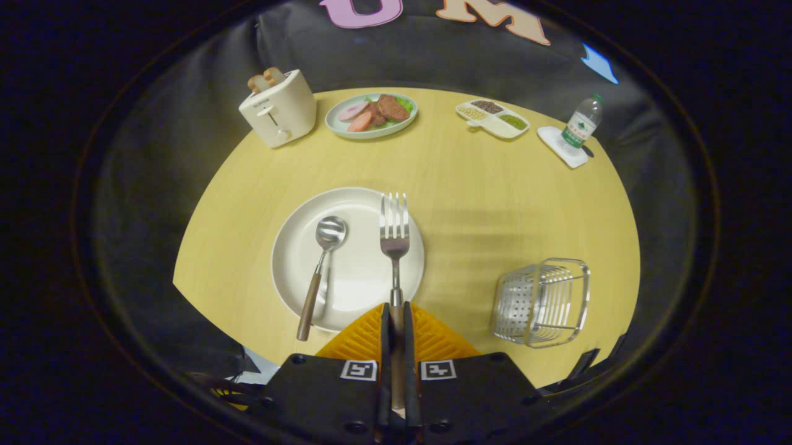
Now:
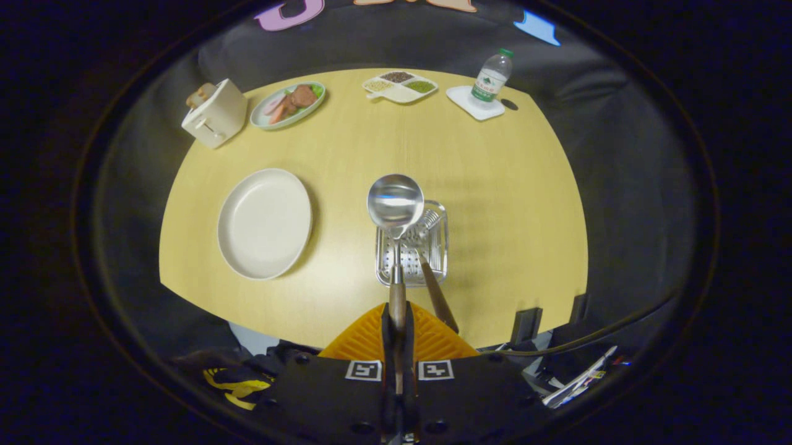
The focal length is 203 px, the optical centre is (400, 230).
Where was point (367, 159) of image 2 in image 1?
[478, 197]
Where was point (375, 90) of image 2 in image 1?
[472, 117]
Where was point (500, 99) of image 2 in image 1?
[582, 145]
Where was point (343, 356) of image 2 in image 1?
on the gripper
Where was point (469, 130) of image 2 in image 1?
[563, 177]
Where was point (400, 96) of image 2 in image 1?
[499, 129]
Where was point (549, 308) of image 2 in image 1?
[604, 348]
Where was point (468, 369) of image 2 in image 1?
on the gripper
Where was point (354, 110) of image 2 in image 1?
[452, 136]
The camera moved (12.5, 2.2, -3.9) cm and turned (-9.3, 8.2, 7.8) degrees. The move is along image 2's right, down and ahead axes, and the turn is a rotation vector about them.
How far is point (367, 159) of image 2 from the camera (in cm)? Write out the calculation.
Match in image 1: (478, 197)
Lens distortion: too large to triangulate
Depth by eye: about 33.9 cm
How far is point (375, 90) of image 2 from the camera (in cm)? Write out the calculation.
Match in image 1: (472, 117)
Lens distortion: too large to triangulate
Depth by eye: about 37.6 cm
